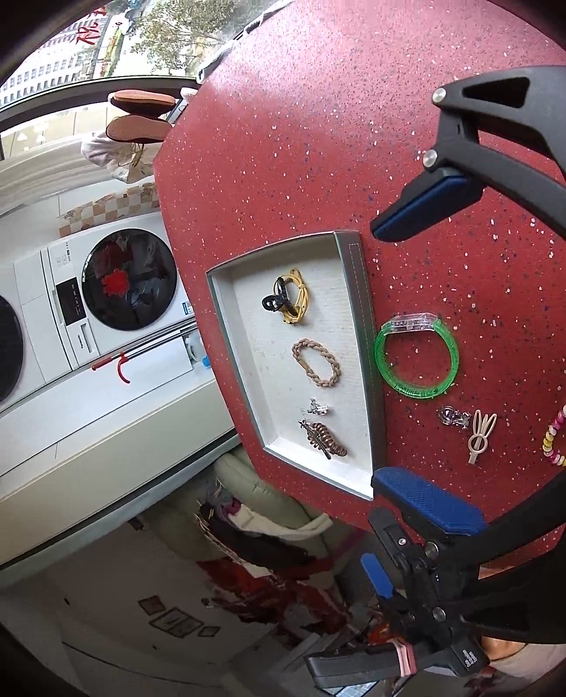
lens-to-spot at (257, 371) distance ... 392 mm
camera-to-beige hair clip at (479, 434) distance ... 187 mm
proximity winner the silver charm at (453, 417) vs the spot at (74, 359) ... the silver charm at (453, 417)
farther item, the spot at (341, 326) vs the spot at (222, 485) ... the spot at (222, 485)
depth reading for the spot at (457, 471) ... 221 mm
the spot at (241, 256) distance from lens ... 260 mm
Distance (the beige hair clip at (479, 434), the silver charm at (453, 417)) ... 31 mm
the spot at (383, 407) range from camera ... 255 mm
